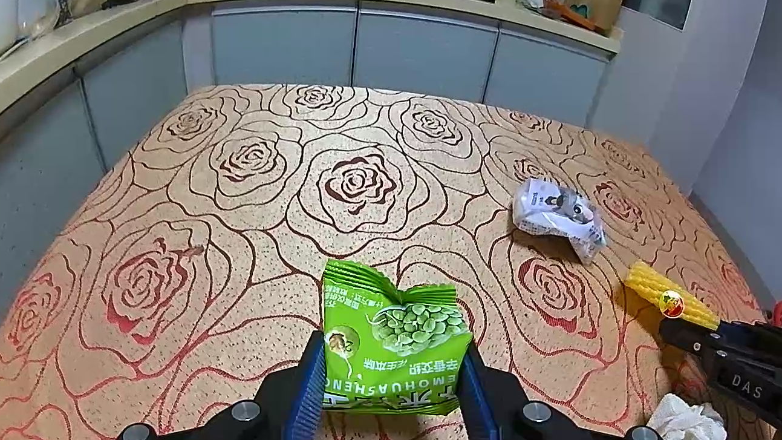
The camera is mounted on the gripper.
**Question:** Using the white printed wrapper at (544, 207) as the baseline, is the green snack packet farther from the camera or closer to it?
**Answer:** Closer

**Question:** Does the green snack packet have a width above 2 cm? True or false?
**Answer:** True

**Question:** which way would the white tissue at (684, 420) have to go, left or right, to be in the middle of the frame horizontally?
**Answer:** Left

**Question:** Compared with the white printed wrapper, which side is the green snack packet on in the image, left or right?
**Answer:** Left

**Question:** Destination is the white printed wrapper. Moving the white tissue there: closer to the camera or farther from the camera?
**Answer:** Farther

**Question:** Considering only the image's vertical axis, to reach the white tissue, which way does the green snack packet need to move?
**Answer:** Down

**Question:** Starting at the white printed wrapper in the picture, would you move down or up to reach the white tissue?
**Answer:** Down

